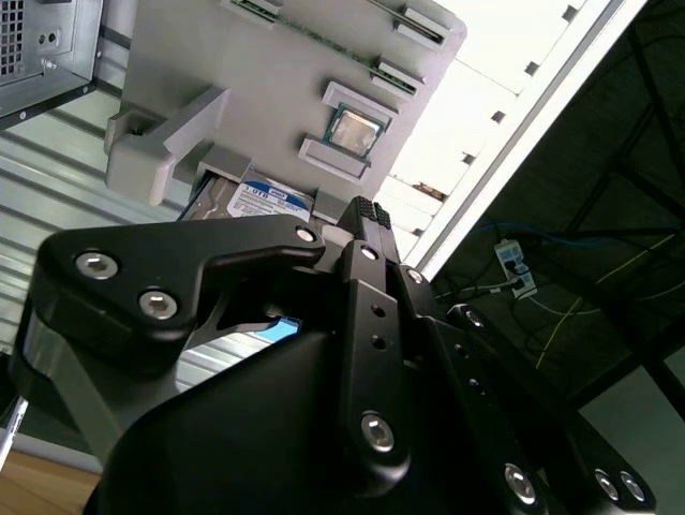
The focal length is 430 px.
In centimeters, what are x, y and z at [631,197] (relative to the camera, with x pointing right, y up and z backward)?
(83.5, 17.2, -121.2)

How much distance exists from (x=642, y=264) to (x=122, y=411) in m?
1.62

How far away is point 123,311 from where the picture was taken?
0.07 m

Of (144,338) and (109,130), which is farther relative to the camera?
(109,130)

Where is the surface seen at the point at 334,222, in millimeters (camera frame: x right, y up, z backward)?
(-6, 28, -343)

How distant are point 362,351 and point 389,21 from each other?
0.28 meters

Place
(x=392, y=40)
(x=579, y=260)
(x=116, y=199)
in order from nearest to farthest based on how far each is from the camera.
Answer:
(x=392, y=40), (x=116, y=199), (x=579, y=260)

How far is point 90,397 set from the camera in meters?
0.07

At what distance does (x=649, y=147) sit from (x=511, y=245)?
440 millimetres

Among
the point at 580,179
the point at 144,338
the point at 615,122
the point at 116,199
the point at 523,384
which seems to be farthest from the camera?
the point at 580,179

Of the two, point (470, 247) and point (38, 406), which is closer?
point (38, 406)

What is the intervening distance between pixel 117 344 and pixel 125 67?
332mm

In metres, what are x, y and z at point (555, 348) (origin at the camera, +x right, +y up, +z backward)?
(0.788, -0.335, -1.560)

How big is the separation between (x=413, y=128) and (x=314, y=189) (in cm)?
9.6

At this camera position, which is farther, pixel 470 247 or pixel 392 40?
pixel 470 247

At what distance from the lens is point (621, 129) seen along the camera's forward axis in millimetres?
1123

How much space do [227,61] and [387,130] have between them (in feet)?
0.42

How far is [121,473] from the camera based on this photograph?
0.05 meters

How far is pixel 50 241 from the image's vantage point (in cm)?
7.1

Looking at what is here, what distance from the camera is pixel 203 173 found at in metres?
0.32

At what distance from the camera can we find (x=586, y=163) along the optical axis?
1179 millimetres

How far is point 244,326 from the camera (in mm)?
107

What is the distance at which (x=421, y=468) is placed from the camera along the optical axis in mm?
71
